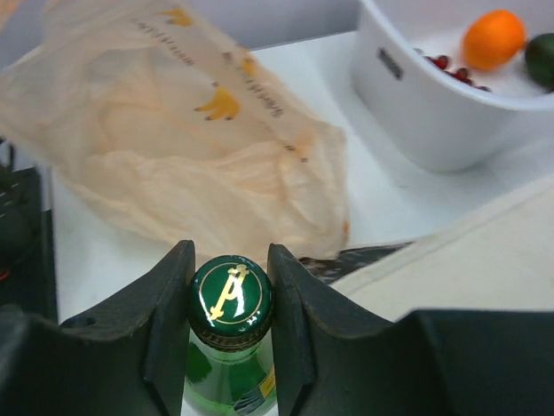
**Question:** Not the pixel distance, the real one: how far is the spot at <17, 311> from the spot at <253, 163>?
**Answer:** 28.5 cm

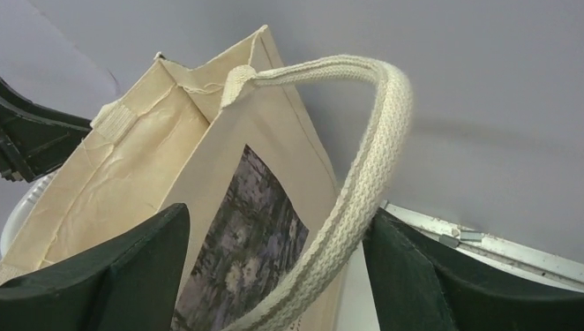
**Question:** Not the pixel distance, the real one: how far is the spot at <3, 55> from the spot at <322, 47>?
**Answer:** 54.3 cm

